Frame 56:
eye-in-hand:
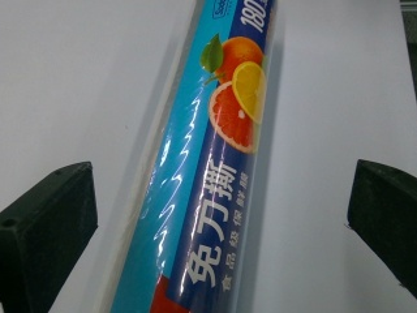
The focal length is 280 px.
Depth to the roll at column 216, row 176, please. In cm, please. 11.4
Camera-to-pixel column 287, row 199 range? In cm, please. 16.3
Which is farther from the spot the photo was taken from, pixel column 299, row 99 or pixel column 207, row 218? pixel column 299, row 99
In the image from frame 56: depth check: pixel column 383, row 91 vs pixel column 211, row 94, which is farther pixel column 383, row 91
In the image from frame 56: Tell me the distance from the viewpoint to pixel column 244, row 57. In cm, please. 13.8
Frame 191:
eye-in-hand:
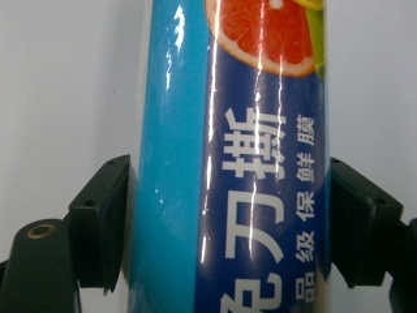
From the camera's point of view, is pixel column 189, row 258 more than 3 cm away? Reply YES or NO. YES
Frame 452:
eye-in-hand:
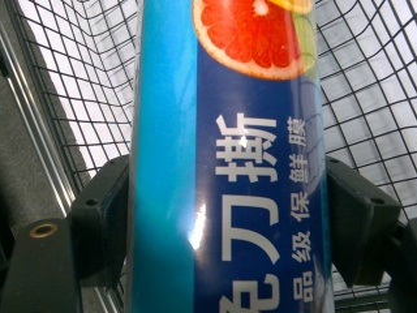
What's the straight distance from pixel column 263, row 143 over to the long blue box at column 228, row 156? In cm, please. 0.9
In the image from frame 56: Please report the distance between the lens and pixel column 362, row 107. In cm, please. 18.2
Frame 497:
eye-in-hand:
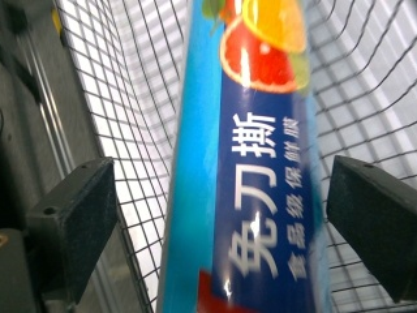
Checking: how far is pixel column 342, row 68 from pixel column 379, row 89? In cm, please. 2.4
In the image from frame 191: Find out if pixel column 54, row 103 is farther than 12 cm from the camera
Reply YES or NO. YES
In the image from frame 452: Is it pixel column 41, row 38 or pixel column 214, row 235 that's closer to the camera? pixel column 214, row 235
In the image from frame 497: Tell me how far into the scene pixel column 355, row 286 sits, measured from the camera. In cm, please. 16.7
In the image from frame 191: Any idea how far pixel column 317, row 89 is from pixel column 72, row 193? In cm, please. 13.4
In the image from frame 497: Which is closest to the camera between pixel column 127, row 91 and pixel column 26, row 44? pixel column 127, row 91
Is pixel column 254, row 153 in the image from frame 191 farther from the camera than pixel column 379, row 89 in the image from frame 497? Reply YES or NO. NO
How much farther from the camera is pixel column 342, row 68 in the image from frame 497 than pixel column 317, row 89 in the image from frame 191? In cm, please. 10.0
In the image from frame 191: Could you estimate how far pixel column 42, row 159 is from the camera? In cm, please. 15.9
